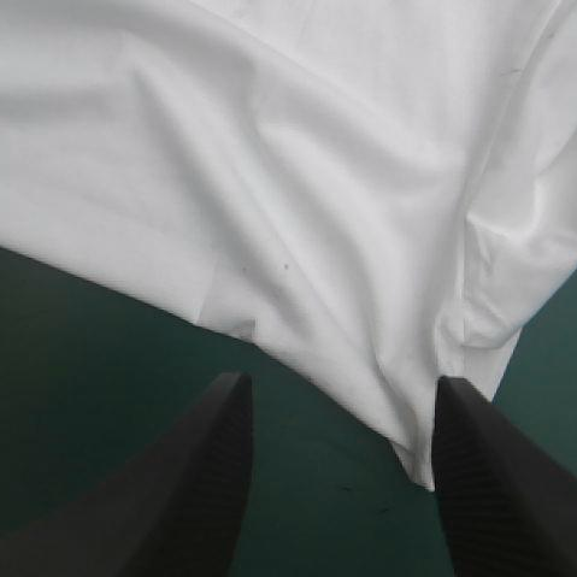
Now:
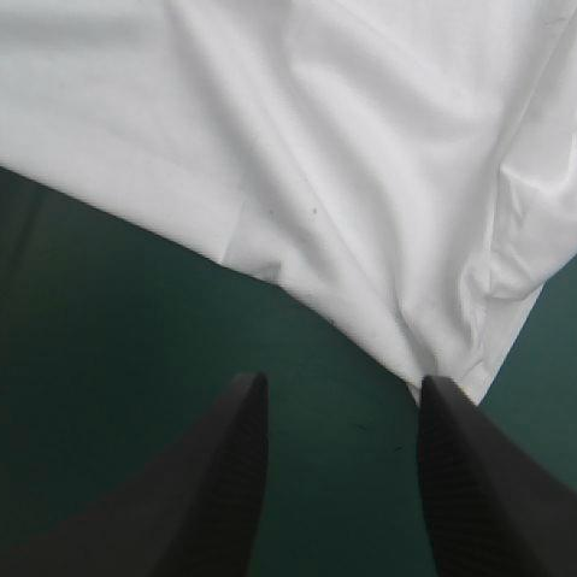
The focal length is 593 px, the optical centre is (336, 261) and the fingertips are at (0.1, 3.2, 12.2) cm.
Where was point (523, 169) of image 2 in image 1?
[488, 216]
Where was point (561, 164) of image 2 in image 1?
[526, 210]
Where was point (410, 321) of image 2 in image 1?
[388, 374]
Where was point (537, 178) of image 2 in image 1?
[503, 225]
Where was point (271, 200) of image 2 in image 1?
[244, 258]
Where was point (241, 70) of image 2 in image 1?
[210, 133]
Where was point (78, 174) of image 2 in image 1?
[51, 240]
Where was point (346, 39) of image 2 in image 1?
[310, 99]
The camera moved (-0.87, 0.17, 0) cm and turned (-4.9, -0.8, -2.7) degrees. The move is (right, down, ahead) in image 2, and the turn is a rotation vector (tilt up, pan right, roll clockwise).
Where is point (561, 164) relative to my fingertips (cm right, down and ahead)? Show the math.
Match in image 1: (526, 210)
Lens distortion: small
Corrected for the turn = (526, 210) rotated by (4.9, 0.8, 2.7) degrees = (541, 167)
Disparity in x = 541 - 561 = -20 px
Pixels from centre = 541 - 336 = 205 px
Depth = (focal length · move right - pixels from centre · move ahead) / disparity = (593 · (-0.87) - 205 · 0) / (-20) = (-515.91 - 0) / (-20) = -515.91 / (-20) = 25.8 cm
Right of the camera = (x - centre x) · depth / focal length = (561 - 336) · 25.8 / 593 = 9.8 cm
Down from the camera = (y - centre y) · depth / focal length = (164 - 261) · 25.8 / 593 = -4.2 cm
From the fingertips = (right, down, depth) - fingertips = (9.8, -4.2, 25.8) - (0.1, 3.2, 12.2) = (9.7, -7.4, 13.6) cm
If I closed now, would that point be between the fingertips? no
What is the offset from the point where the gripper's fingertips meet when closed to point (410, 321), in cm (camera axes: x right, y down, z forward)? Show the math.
Match in image 1: (388, 374)
Lens distortion: small
Corrected for the turn = (388, 374) rotated by (4.9, 0.8, 2.7) degrees = (392, 325)
Disparity in x = 392 - 410 = -18 px
Pixels from centre = 392 - 336 = 56 px
Depth = (focal length · move right - pixels from centre · move ahead) / disparity = (593 · (-0.87) - 56 · 0) / (-18) = (-515.91 - 0) / (-18) = -515.91 / (-18) = 28.7 cm
Right of the camera = (x - centre x) · depth / focal length = (410 - 336) · 28.7 / 593 = 3.6 cm
Down from the camera = (y - centre y) · depth / focal length = (321 - 261) · 28.7 / 593 = 2.9 cm
From the fingertips = (right, down, depth) - fingertips = (3.6, 2.9, 28.7) - (0.1, 3.2, 12.2) = (3.5, -0.3, 16.5) cm
If I closed now, would that point be between the fingertips? no
